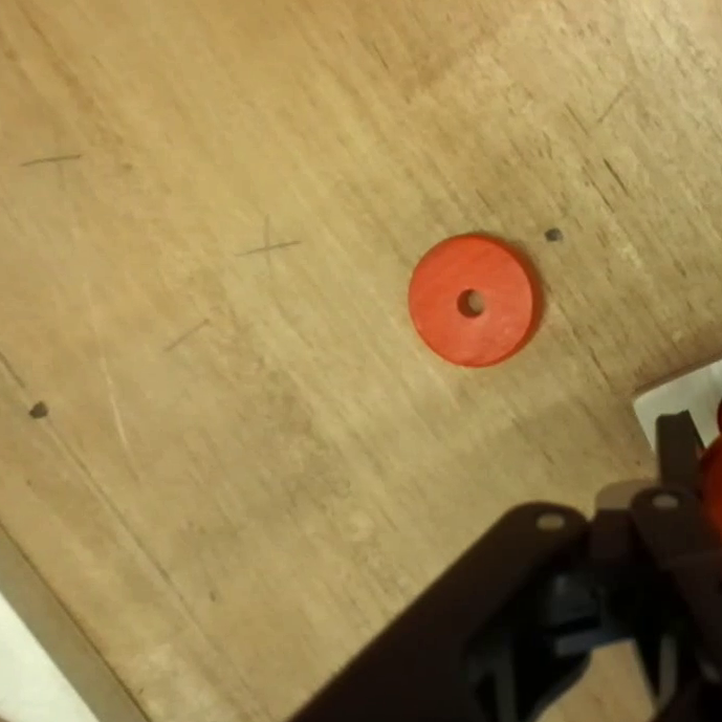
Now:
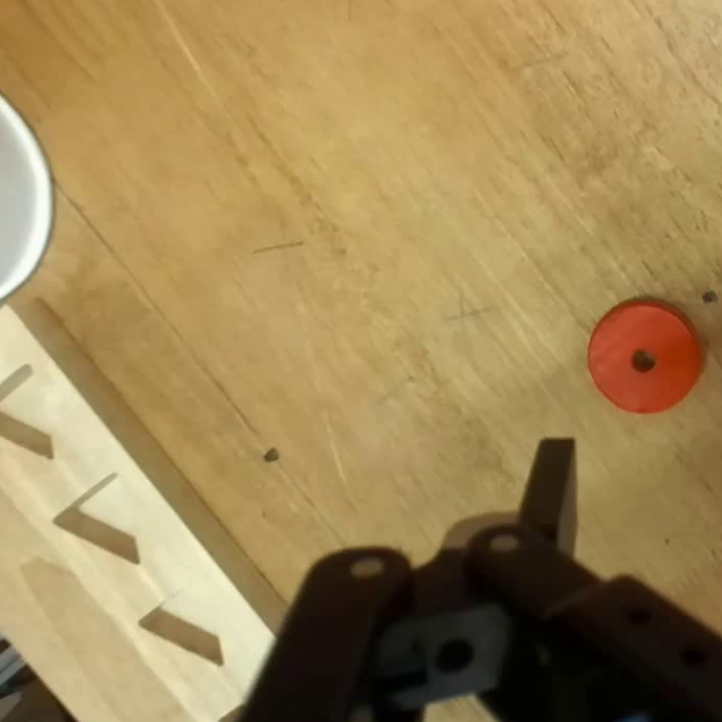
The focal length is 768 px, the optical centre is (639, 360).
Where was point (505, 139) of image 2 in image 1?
[321, 42]
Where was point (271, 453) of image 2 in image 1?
[39, 408]
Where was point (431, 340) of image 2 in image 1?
[230, 276]
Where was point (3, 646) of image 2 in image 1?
out of view
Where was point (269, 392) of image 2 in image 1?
[38, 334]
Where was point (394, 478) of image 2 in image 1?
[185, 441]
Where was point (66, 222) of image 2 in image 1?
out of view
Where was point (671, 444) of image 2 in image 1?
[507, 407]
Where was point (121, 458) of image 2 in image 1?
out of view
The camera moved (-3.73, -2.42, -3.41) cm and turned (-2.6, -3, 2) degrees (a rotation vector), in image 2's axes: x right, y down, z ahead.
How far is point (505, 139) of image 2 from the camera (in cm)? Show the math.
Match in image 1: (321, 42)
Lens distortion: small
Corrected for the turn = (321, 42) rotated by (2.6, 3, -2) degrees = (350, 18)
Shift in x = 350 - 505 = -155 px
Pixels from centre = 350 - 639 = -289 px
Depth = (focal length * move right - pixels from centre * move ahead) / shift = (768 * (-3.73) - (-289) * (-3.41)) / (-155) = (-2864.64 - 985.49) / (-155) = -3850.13 / (-155) = 24.8 cm
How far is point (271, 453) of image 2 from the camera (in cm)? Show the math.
Match in image 1: (39, 408)
Lens distortion: small
Corrected for the turn = (39, 408) rotated by (2.6, 3, -2) degrees = (104, 391)
Shift in x = 104 - 271 = -167 px
Pixels from centre = 104 - 639 = -535 px
Depth = (focal length * move right - pixels from centre * move ahead) / shift = (768 * (-3.73) - (-535) * (-3.41)) / (-167) = (-2864.64 - 1824.35) / (-167) = -4688.99 / (-167) = 28.1 cm
